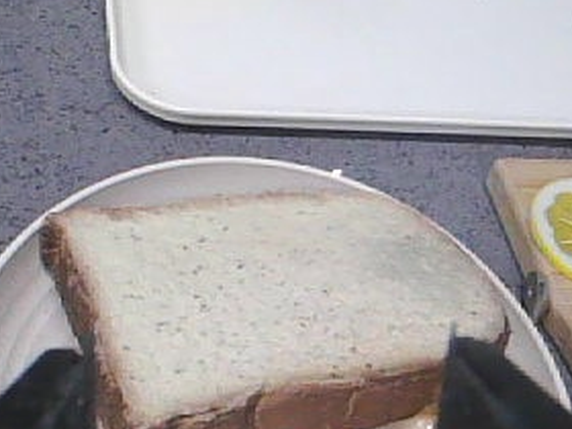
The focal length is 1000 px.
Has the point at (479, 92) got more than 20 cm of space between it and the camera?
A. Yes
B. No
A. Yes
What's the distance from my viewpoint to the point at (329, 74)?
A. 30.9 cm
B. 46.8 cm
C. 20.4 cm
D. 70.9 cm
B. 46.8 cm
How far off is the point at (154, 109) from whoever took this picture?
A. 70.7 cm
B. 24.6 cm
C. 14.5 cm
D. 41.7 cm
D. 41.7 cm
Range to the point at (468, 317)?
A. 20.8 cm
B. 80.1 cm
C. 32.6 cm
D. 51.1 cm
C. 32.6 cm
